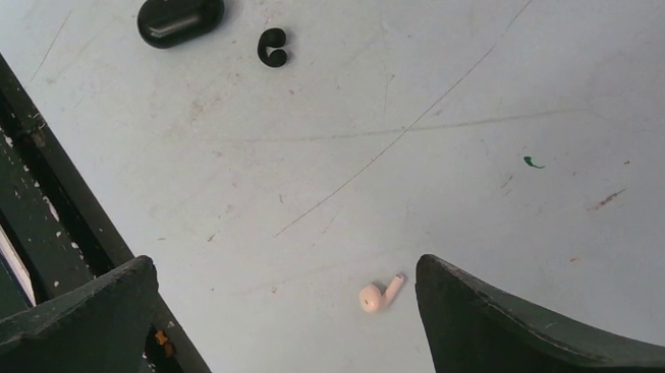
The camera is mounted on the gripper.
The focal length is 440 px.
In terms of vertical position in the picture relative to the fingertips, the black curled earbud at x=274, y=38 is further up.
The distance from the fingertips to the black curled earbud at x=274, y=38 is 8 in.
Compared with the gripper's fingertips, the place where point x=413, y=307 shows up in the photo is lower.
